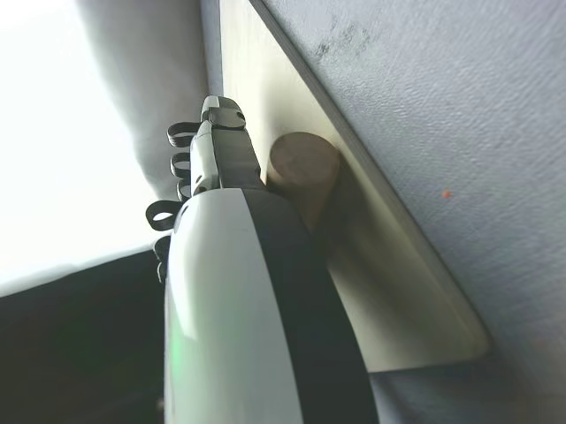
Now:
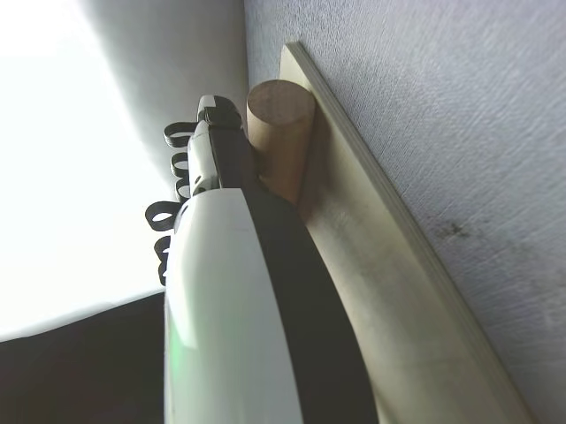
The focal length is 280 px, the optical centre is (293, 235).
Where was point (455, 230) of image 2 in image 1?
[325, 48]
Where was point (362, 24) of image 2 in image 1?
out of view
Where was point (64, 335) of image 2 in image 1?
[24, 299]
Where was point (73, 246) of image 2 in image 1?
[35, 193]
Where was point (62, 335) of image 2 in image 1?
[22, 299]
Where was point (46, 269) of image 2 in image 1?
[6, 220]
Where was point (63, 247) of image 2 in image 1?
[24, 194]
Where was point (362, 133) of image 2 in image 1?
[274, 12]
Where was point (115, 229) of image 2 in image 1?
[78, 176]
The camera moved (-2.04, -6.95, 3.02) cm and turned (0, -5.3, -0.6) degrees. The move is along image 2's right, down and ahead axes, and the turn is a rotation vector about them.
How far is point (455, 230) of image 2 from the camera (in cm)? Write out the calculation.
Match in image 1: (325, 48)
Lens distortion: small
With the camera's turn undone = (325, 48) rotated by (0, 5.3, 0.6) degrees = (354, 46)
Shift in y = 46 - 230 = -184 px
Pixels from centre = 46 - 235 = -189 px
Depth = (focal length · move down - pixels from centre · move ahead) / shift = (280 · (-6.95) - (-189) · 3.02) / (-184) = (-1946 - (-570.78)) / (-184) = -1375.22 / (-184) = 7.5 cm
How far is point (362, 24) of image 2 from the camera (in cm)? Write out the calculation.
Match in image 1: out of view, so can't triangulate
Estimated depth ≈ 8.1 cm
